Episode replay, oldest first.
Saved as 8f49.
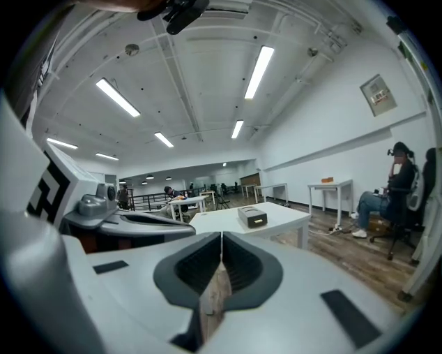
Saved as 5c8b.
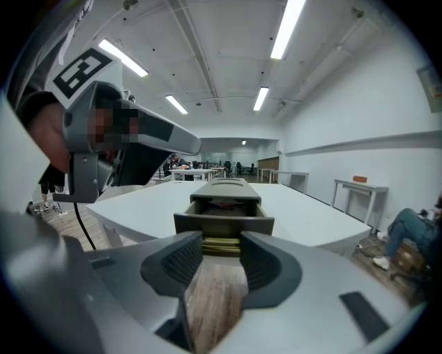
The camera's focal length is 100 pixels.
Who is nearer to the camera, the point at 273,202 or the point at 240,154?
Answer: The point at 273,202
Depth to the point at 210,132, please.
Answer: 14.6 ft
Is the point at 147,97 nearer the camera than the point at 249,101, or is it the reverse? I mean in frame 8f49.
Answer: The point at 147,97
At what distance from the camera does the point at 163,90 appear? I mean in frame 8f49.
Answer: 6.7 ft
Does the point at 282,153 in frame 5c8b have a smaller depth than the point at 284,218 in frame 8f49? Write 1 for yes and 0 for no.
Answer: 0
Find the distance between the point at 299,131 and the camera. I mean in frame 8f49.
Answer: 7.7 ft
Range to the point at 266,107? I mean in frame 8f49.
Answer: 9.6 ft
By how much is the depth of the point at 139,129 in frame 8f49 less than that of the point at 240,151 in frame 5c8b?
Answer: 8.0 ft
